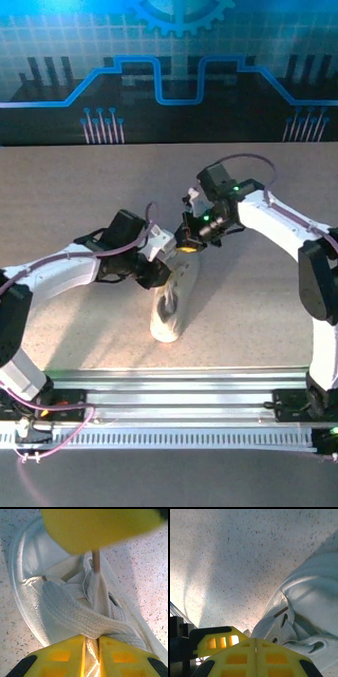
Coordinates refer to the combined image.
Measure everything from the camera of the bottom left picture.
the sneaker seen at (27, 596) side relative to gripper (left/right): left
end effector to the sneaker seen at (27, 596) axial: 1.1 inches
